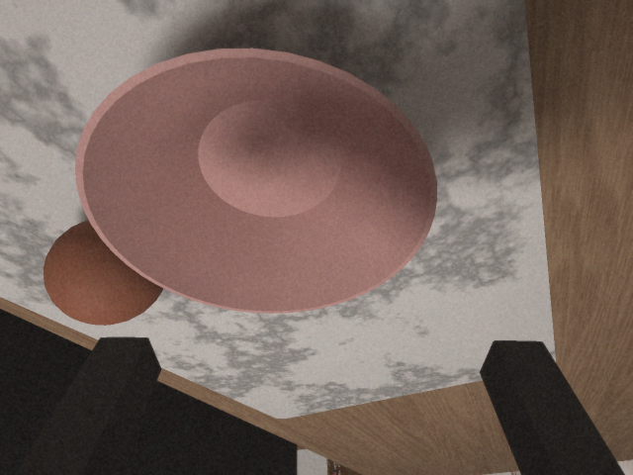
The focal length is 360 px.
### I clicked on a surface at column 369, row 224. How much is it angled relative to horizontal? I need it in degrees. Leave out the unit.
51

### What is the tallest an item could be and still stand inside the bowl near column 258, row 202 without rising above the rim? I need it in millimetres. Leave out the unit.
38

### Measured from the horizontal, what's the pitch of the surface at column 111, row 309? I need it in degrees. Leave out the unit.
24

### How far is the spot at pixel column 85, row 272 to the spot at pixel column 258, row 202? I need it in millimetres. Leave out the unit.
83

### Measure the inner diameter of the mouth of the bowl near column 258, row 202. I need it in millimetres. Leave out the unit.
125

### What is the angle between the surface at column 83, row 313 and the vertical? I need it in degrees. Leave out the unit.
82

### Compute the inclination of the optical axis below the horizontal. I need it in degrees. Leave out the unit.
42

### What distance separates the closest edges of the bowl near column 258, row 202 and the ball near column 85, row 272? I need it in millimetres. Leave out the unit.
12

